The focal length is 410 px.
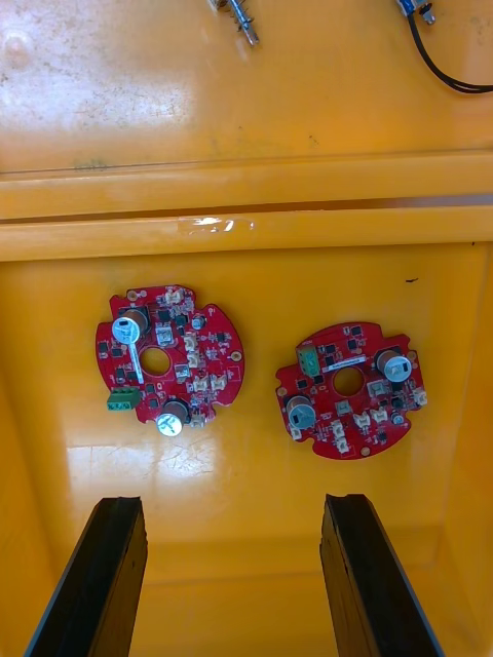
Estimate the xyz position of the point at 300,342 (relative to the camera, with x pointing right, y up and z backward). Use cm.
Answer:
(4.0, -1.5, -25.4)

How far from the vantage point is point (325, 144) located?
217mm

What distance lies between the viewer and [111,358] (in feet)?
0.818

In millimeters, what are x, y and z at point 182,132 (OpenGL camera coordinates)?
(-29, 98, -213)

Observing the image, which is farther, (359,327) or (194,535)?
(194,535)

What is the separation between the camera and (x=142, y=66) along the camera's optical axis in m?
0.202

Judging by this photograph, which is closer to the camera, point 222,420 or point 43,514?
point 222,420

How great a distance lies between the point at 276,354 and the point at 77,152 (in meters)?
0.163

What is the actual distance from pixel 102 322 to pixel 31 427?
0.093 metres

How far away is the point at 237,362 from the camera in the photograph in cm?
24.0

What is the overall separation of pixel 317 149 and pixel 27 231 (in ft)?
0.496

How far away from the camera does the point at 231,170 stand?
159 mm

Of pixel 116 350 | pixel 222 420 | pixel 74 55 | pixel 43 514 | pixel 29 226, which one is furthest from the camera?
pixel 43 514

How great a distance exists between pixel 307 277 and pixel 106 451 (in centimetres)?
17.9

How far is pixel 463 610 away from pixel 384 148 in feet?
1.057

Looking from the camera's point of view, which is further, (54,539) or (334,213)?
(54,539)

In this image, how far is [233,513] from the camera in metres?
0.298

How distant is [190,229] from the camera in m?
0.165

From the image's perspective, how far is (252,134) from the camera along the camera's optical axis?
0.214 m

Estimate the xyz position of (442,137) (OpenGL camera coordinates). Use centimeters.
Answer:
(11.2, 9.9, -21.8)

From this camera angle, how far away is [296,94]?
20.9 cm

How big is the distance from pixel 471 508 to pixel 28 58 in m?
0.382

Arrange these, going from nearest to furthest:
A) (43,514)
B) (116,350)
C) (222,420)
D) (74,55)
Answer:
(74,55)
(116,350)
(222,420)
(43,514)
